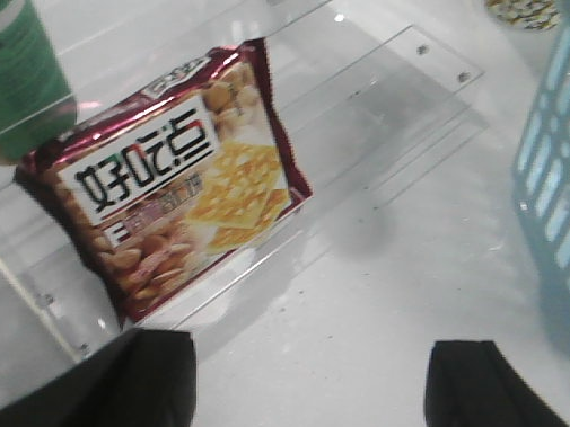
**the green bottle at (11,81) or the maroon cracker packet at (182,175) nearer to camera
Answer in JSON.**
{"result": "green bottle"}

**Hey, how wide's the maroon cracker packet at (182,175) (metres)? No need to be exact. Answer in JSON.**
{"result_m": 0.14}

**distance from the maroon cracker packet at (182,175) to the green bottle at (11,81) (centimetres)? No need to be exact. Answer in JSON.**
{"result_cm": 9}

